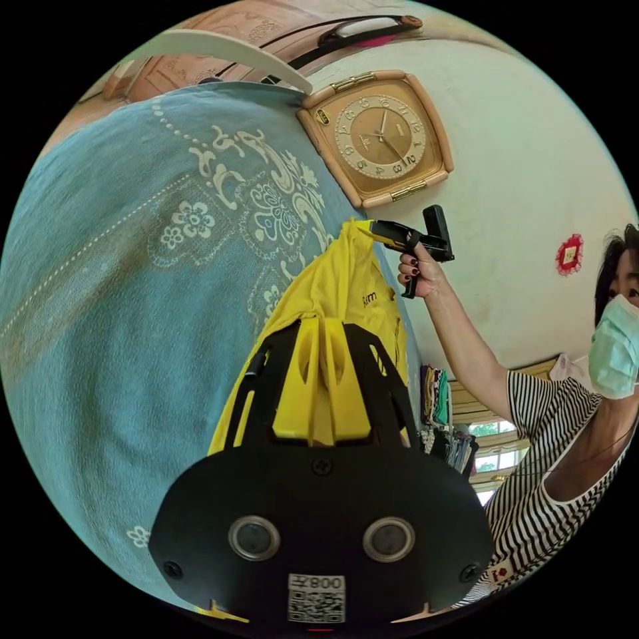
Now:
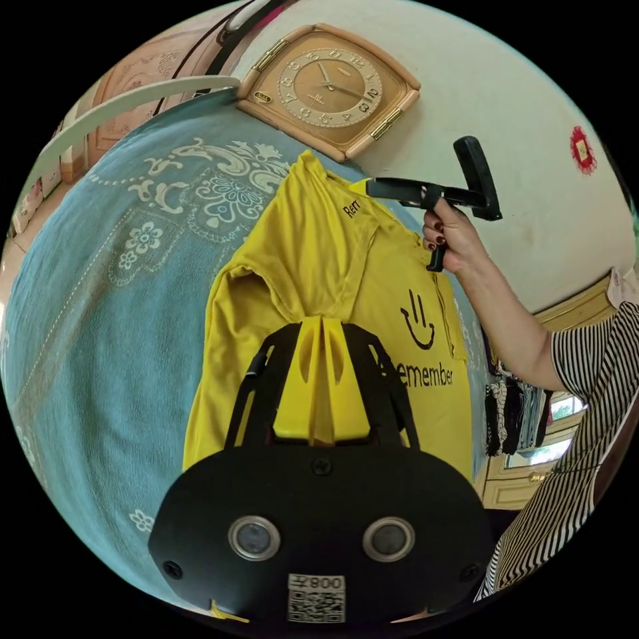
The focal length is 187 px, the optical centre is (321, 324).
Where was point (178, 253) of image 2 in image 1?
[226, 254]
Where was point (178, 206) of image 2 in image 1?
[233, 200]
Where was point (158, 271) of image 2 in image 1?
[203, 267]
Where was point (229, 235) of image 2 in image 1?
[270, 254]
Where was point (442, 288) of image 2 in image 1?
[400, 342]
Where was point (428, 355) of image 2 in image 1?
hidden
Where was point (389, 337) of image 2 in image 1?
hidden
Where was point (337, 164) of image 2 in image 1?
[353, 208]
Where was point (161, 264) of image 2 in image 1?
[208, 260]
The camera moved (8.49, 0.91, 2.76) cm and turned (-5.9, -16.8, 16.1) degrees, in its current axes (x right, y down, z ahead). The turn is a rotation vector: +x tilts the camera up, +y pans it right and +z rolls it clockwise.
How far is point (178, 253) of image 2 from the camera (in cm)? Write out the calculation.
In image 1: (226, 254)
Lens distortion: too large to triangulate
Depth by eye ≈ 15.0 cm
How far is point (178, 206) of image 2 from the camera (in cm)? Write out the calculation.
In image 1: (233, 200)
Lens distortion: too large to triangulate
Depth by eye ≈ 15.6 cm
